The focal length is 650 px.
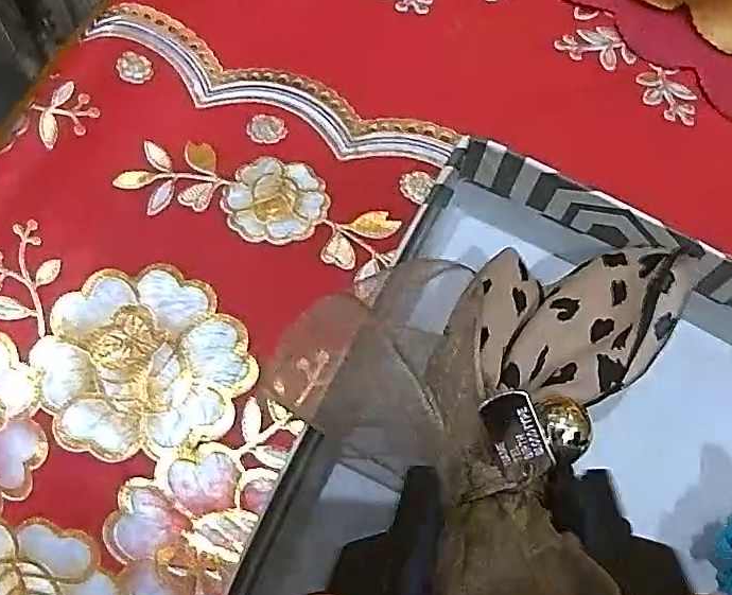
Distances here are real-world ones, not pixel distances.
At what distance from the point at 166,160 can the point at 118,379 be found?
67 millimetres

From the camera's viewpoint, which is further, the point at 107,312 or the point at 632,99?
the point at 632,99

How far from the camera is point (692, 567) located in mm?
152

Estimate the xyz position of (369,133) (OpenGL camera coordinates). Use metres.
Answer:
(0.000, 0.051, -0.201)

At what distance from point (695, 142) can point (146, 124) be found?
185 mm

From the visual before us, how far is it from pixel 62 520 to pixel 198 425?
0.05 m

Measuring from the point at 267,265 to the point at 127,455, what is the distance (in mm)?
65

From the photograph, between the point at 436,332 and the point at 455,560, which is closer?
the point at 455,560

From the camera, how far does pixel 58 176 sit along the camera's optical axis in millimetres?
183

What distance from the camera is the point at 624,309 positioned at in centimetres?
13.3

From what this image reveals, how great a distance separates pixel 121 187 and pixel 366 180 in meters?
0.07

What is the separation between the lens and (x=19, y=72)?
116.8 cm

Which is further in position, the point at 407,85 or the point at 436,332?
the point at 407,85

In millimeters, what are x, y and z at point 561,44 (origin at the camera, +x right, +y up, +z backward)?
(67, 94, -218)

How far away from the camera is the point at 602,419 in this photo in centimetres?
16.6

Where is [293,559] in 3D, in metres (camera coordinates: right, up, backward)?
(-0.020, -0.064, -0.153)

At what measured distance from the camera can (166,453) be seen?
6.48 inches

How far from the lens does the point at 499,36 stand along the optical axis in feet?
0.72

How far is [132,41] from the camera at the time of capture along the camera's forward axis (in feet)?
0.66

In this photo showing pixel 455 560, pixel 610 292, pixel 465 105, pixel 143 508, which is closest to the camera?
pixel 455 560

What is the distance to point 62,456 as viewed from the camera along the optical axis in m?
0.16

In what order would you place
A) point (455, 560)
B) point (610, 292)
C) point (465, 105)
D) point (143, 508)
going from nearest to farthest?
1. point (455, 560)
2. point (610, 292)
3. point (143, 508)
4. point (465, 105)

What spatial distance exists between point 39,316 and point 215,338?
0.05 m
